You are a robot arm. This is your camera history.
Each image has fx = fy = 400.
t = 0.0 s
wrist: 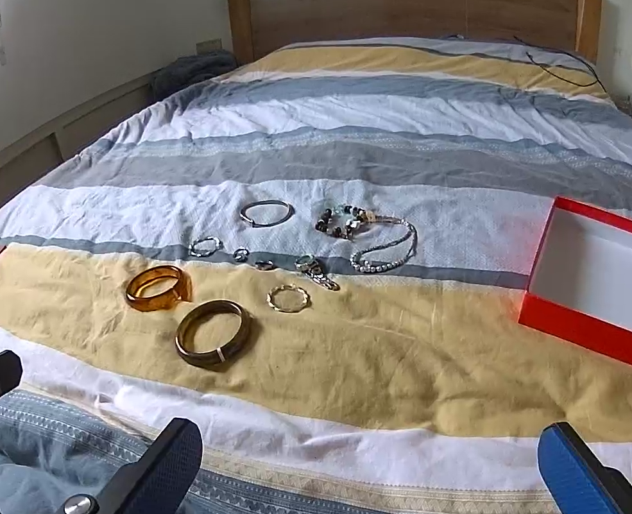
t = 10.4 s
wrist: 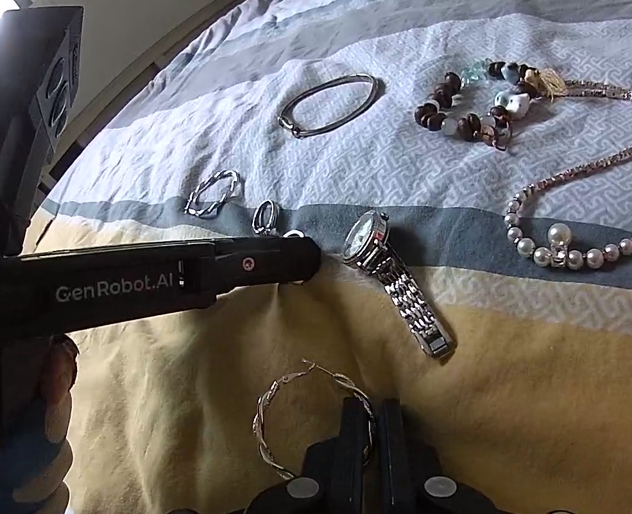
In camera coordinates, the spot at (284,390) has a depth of 0.125 m.
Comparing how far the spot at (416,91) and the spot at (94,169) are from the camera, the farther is the spot at (94,169).
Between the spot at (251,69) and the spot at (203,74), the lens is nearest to the spot at (251,69).
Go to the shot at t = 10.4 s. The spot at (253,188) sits 0.223 m from the camera.
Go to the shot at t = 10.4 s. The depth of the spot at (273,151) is 0.239 m.
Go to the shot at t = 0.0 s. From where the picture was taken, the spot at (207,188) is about 0.625 m away.
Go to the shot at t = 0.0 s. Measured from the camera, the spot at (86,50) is 1.454 m away.
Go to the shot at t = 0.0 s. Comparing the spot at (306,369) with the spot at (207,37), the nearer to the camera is the spot at (306,369).
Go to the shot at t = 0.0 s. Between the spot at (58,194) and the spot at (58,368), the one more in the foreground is the spot at (58,368).
